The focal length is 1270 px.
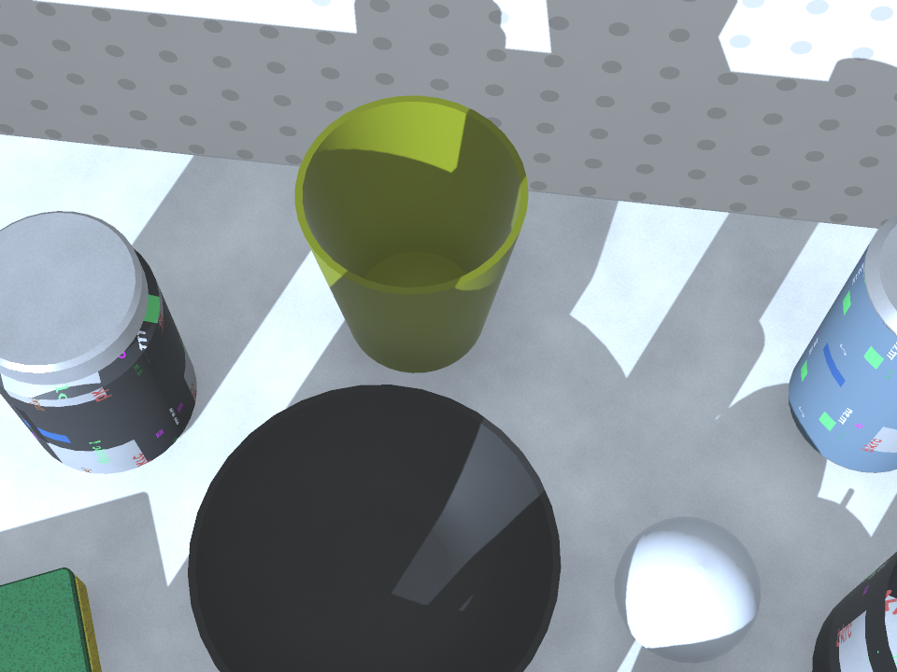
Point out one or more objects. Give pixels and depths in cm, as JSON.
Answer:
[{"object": "ball", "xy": [688, 589], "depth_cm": 47.4}, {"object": "jar", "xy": [89, 344], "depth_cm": 45.9}]

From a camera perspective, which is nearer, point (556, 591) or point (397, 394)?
point (556, 591)

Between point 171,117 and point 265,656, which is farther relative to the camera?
point 171,117

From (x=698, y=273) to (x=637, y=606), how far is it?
0.179m

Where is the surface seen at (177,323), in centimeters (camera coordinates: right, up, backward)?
(-12.4, 0.6, -58.3)

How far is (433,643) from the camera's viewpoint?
51.6cm

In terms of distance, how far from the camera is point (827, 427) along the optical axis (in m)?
0.532

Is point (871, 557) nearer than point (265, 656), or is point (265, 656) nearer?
point (265, 656)

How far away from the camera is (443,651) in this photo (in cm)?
51.3

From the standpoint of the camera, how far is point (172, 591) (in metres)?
0.529

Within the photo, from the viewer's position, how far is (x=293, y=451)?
530 millimetres

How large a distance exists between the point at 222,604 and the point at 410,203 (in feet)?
0.628

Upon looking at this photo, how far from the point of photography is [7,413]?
0.564 m

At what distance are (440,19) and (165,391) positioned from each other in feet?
1.056

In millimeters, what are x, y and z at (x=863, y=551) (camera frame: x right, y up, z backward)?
(176, -91, -538)

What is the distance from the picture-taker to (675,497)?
54.8 centimetres

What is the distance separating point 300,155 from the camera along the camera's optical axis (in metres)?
0.886

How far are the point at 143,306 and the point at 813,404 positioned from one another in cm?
27.6
